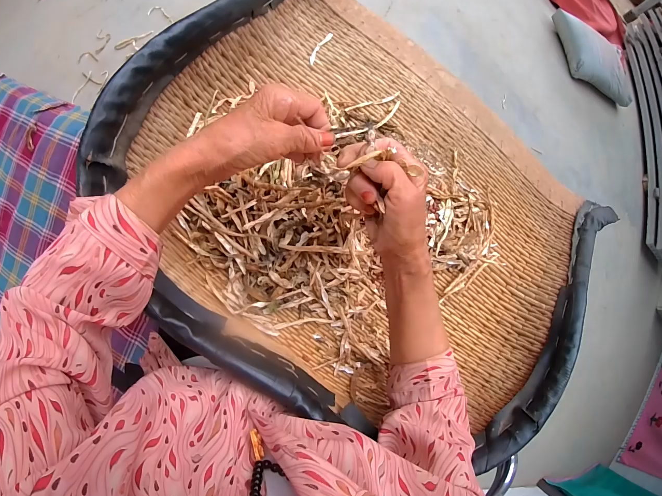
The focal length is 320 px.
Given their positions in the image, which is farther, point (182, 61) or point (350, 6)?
point (350, 6)

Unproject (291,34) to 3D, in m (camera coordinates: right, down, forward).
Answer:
(-0.047, -0.313, 0.391)

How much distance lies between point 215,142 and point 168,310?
0.155 metres

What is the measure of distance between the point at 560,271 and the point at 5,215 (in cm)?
106.7

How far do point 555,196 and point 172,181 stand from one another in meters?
0.604

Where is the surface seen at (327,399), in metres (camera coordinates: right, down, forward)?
(0.001, 0.162, 0.315)

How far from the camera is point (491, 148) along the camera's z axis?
0.470 meters

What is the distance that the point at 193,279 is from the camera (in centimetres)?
36.9

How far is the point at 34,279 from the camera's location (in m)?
0.158

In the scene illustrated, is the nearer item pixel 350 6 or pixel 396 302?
pixel 396 302

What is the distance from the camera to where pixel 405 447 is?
0.872ft

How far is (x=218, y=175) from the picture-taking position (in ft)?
0.716

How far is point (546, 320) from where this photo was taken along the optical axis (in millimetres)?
404

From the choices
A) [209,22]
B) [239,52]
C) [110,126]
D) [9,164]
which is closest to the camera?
[110,126]

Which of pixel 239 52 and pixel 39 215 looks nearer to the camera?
pixel 239 52

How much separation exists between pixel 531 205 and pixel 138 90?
0.599 m

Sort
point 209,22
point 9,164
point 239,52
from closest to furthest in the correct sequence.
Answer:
point 209,22, point 239,52, point 9,164

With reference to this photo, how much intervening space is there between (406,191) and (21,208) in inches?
26.55

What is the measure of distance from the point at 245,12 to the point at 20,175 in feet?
1.792

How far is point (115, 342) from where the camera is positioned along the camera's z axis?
45.9 cm

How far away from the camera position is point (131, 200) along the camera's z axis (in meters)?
0.190

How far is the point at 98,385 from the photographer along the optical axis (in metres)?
0.179

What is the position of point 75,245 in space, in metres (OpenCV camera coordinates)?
(-0.180, 0.001, 0.173)
